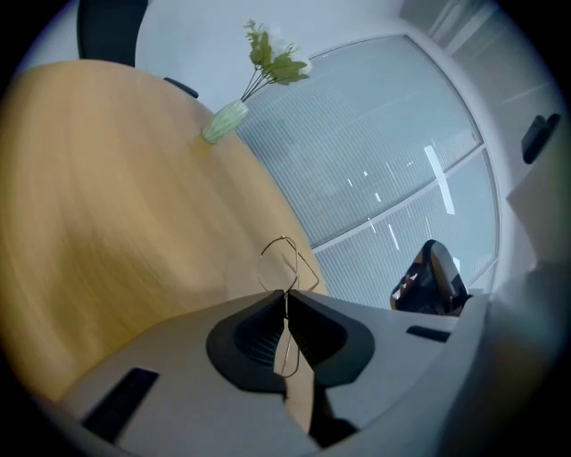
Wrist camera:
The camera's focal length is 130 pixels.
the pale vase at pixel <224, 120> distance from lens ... 25 centimetres.
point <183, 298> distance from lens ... 11 centimetres.
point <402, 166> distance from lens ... 59 centimetres.
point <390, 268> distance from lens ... 72 centimetres.
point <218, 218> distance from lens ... 22 centimetres.
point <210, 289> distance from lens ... 14 centimetres.
